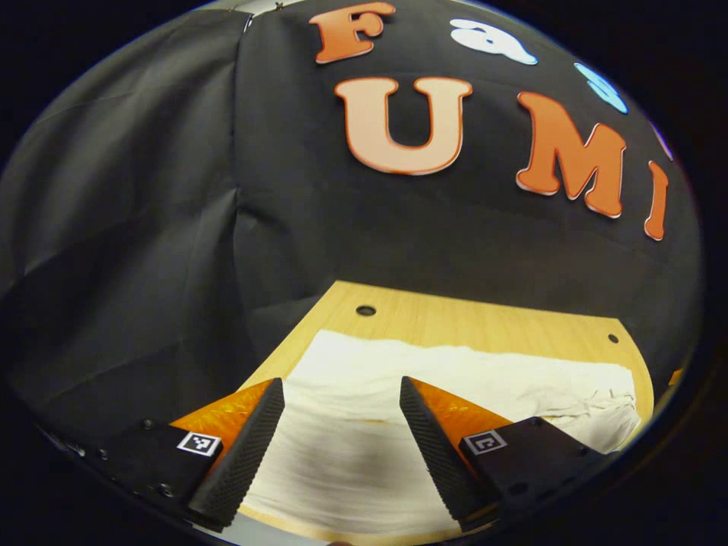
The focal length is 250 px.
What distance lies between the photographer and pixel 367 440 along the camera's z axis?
287 millimetres

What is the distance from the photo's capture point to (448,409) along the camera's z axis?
0.301ft

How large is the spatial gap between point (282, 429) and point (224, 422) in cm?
32.0

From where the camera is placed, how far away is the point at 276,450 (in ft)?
0.844

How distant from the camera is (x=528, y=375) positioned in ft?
1.387

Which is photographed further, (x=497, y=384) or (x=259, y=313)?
(x=259, y=313)

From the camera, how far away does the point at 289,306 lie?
30.54 inches

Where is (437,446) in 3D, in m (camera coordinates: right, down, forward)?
(0.032, 0.076, 0.069)

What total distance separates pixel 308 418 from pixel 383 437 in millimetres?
126

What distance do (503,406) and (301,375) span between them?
1.365 feet

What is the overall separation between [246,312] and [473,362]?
662 mm

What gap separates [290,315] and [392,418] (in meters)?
0.556

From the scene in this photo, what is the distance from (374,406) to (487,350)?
327 millimetres

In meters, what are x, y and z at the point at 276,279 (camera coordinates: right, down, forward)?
(-0.271, 0.022, 0.717)

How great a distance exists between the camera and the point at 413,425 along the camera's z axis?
101mm

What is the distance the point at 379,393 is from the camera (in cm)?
39.6

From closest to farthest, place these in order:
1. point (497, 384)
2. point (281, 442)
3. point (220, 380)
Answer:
point (281, 442)
point (497, 384)
point (220, 380)

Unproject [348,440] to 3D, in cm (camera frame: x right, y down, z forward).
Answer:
(-1.6, 28.9, 28.7)

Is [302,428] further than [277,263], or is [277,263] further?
[277,263]

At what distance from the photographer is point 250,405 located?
0.090 m

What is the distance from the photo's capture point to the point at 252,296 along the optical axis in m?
0.692

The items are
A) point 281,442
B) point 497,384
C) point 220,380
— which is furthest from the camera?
point 220,380
